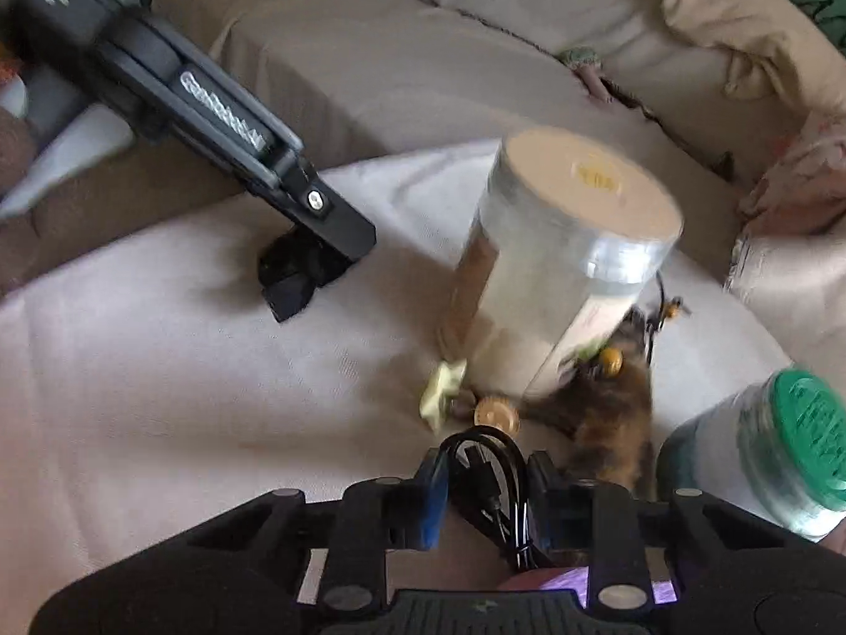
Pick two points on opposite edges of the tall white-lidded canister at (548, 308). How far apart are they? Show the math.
Physical size ≈ 11.4 cm
Edge pixels: (518, 399), (604, 147)
Size in the image = sqrt((604 - 518)^2 + (399 - 147)^2) = 266 px
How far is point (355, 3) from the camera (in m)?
0.832
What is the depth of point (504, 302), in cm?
17.2
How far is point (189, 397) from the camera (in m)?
0.166
